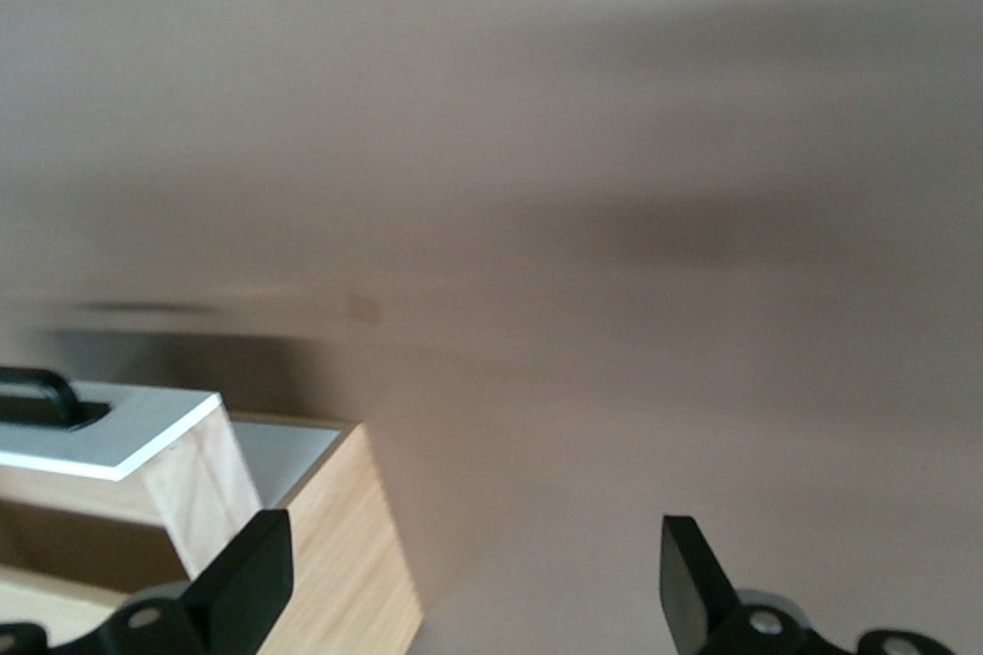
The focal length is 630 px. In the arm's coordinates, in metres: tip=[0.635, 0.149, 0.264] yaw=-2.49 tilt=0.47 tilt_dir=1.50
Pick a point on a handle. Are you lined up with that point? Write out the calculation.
Handle: at (77, 415)
Spot straight below the gripper: (635, 211)
Offset right in the image ≈ -0.325 m
Offset up in the image ≈ -0.114 m
Image right, in the arm's axes = (cos(yaw), sin(yaw)) = (cos(-2.49), sin(-2.49)) = (-0.795, -0.606)
Image up, in the arm's axes = (-sin(yaw), cos(yaw)) = (0.606, -0.795)
Move = offset right × image right + offset up × image up = -0.325 × (-0.795, -0.606) + (-0.114) × (0.606, -0.795) = (0.189, 0.288) m
New position = tip + move = (0.635, 0.149) + (0.189, 0.288) = (0.824, 0.437) m
Length of the move = √(0.189² + 0.288²) = 0.344 m
Lined up (within 0.02 m)? 0.344 ≥ 0.02, so no
